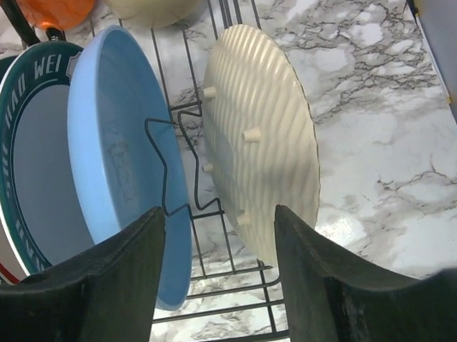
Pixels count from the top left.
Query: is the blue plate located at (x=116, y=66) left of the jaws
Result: Yes
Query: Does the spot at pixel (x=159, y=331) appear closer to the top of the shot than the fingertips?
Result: No
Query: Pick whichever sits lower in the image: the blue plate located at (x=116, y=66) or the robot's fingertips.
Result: The robot's fingertips
